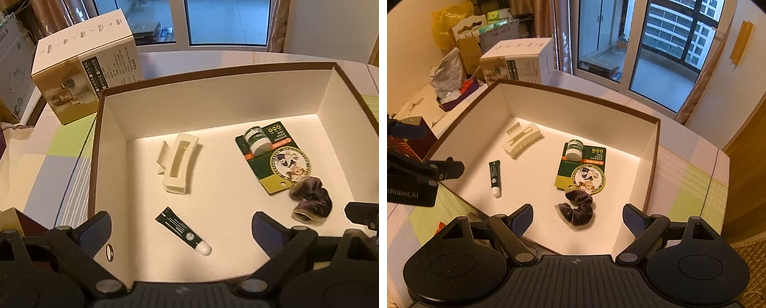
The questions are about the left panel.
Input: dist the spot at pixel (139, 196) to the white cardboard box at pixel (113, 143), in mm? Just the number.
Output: 87
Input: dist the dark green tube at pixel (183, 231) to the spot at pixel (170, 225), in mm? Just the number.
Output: 20
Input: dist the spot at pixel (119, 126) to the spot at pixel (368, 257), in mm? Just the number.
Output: 370
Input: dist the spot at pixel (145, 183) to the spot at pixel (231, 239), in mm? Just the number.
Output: 151
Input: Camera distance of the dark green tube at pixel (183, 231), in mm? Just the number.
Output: 320
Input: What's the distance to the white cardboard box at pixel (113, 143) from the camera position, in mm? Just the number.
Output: 344
